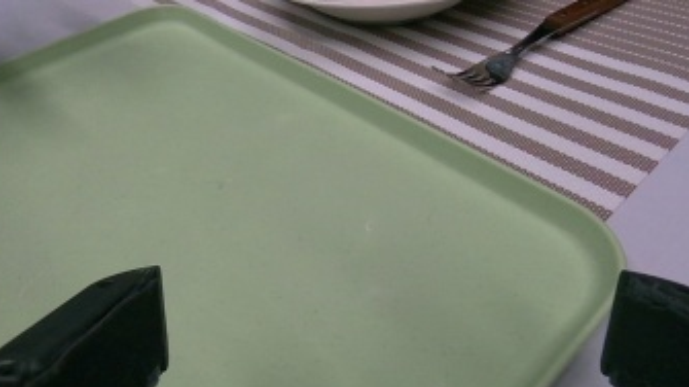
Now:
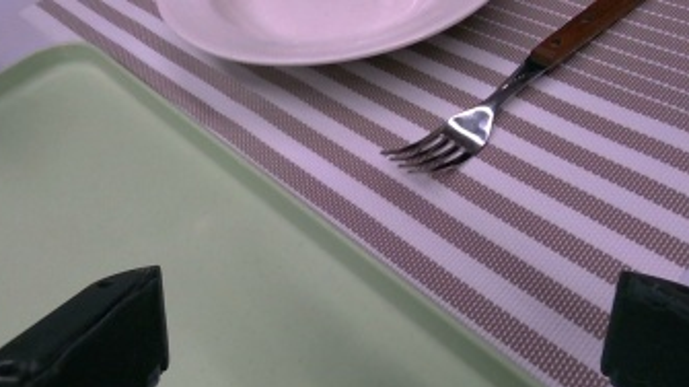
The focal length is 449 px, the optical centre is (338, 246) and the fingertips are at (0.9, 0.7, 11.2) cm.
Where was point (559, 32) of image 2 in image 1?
[566, 7]
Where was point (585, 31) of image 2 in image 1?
[585, 11]
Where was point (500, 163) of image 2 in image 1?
[521, 89]
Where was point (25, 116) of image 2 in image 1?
[127, 53]
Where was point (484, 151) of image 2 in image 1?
[507, 81]
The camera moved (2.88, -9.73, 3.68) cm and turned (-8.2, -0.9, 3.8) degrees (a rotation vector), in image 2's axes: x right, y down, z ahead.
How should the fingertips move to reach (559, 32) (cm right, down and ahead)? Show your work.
Match in image 1: (566, 7)
Lens distortion: small
With the camera's turn undone = (566, 7) rotated by (8.2, 0.9, -3.8) degrees = (577, -103)
Disparity in y = -103 - 32 = -135 px
Pixels from centre = -103 - 246 = -349 px
Depth = (focal length · move down - pixels from centre · move ahead) / disparity = (449 · (-9.73) - (-349) · 3.68) / (-135) = (-4368.77 - (-1284.32)) / (-135) = -3084.45 / (-135) = 22.8 cm
Right of the camera ≈ 11.4 cm
Down from the camera ≈ -11.1 cm
From the fingertips = (right, down, depth) - fingertips = (11.4, -11.1, 22.8) - (0.9, 0.7, 11.2) = (10.5, -11.8, 11.6) cm
Between the fingers? no
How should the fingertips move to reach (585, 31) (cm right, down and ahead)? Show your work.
Match in image 1: (585, 11)
Lens distortion: small
With the camera's turn undone = (585, 11) rotated by (8.2, 0.9, -3.8) degrees = (599, -99)
Disparity in y = -99 - 31 = -130 px
Pixels from centre = -99 - 246 = -345 px
Depth = (focal length · move down - pixels from centre · move ahead) / disparity = (449 · (-9.73) - (-345) · 3.68) / (-130) = (-4368.77 - (-1269.6)) / (-130) = -3099.17 / (-130) = 23.8 cm
Right of the camera = (x - centre x) · depth / focal length = (585 - 338) · 23.8 / 449 = 13.1 cm
Down from the camera = (y - centre y) · depth / focal length = (31 - 246) · 23.8 / 449 = -11.4 cm
From the fingertips = (right, down, depth) - fingertips = (13.1, -11.4, 23.8) - (0.9, 0.7, 11.2) = (12.2, -12.1, 12.6) cm
Between the fingers? no
